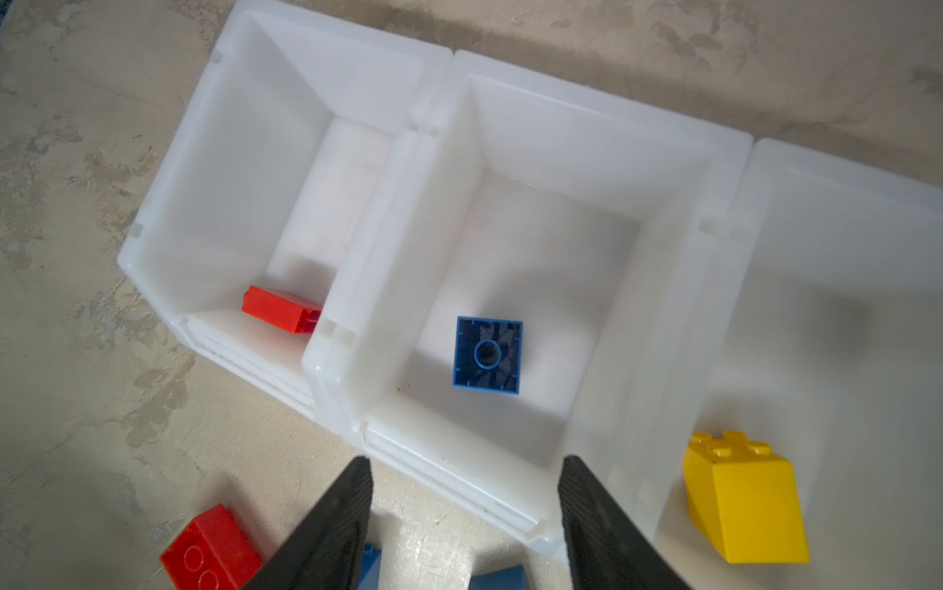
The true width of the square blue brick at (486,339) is 32 mm.
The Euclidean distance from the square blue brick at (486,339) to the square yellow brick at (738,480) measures 126 mm.
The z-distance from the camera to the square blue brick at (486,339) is 167 mm.
